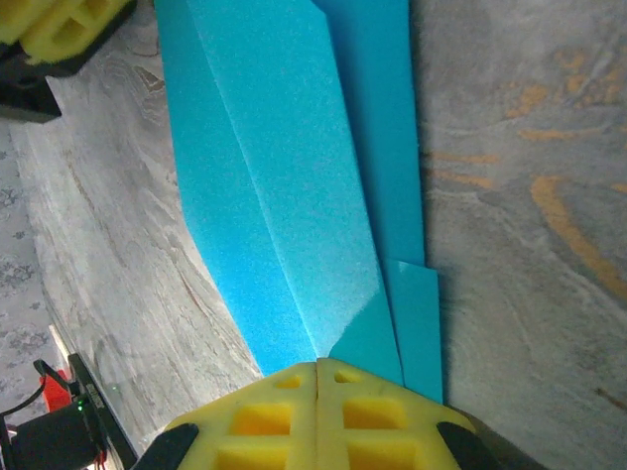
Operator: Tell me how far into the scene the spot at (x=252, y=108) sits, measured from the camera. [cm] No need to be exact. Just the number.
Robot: 9
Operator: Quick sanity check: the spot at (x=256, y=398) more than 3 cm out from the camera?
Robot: Yes
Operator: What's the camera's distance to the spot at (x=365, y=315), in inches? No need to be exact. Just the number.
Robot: 3
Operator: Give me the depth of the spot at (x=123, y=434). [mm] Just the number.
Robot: 333
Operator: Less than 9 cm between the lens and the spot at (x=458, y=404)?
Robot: Yes
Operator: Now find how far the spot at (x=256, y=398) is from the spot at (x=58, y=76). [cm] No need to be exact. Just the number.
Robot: 13
